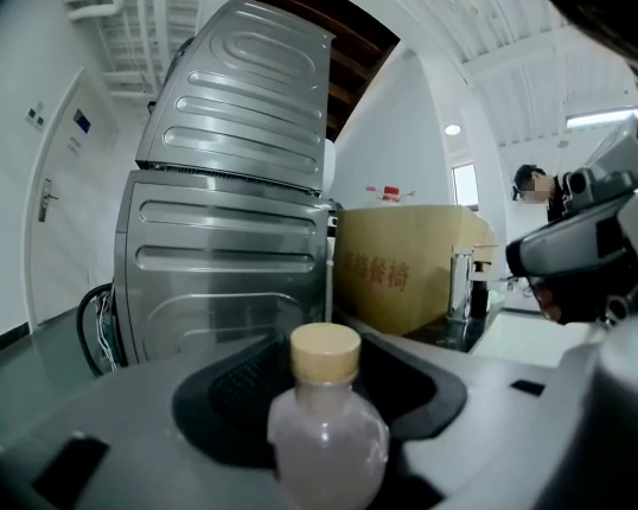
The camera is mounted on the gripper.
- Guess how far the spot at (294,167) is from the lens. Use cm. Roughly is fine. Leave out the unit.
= 43
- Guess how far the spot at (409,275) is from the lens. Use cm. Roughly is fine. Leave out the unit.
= 49
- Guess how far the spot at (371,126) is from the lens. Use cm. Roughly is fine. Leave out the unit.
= 133
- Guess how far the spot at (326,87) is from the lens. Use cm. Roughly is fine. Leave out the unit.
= 47
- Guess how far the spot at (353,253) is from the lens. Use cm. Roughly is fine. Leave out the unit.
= 71
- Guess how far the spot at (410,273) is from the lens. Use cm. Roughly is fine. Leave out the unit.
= 49
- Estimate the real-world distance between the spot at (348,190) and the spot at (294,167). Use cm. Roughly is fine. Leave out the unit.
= 132
